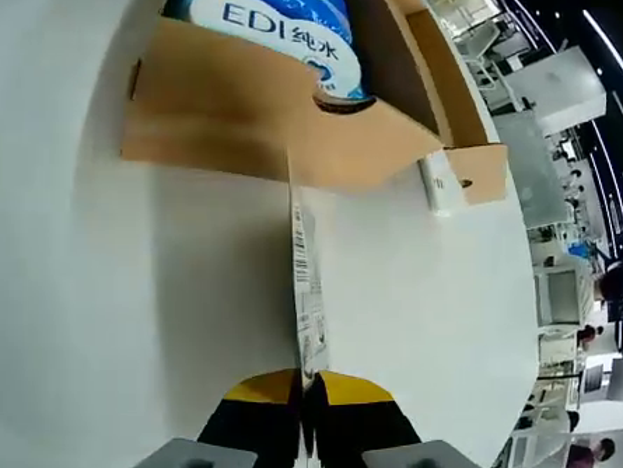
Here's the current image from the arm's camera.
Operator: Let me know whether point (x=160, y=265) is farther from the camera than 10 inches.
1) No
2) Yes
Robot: 1
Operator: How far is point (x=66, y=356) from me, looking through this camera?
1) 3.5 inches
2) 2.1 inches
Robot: 1
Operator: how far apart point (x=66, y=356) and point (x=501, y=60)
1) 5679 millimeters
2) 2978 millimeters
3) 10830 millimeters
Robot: 1
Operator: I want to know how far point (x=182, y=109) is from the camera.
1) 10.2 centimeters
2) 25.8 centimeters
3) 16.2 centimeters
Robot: 1
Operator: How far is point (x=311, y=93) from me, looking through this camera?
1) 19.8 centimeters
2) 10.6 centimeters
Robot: 2
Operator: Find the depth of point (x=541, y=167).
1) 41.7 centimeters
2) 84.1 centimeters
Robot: 2
